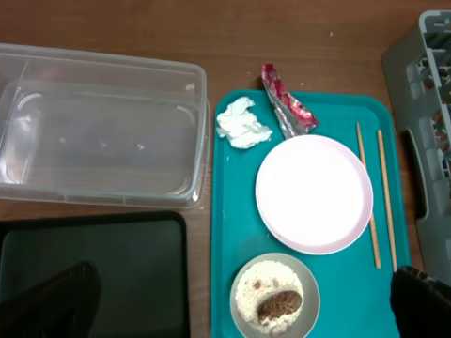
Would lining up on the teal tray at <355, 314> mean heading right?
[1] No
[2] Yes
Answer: 2
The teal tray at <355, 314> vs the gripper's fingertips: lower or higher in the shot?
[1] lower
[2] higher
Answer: 1
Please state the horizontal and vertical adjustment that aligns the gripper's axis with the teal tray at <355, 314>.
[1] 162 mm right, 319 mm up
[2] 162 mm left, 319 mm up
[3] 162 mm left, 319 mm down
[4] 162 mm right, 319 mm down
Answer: 4
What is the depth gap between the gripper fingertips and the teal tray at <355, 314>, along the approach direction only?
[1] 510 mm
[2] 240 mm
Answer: 2
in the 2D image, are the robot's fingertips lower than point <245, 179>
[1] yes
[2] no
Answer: 1
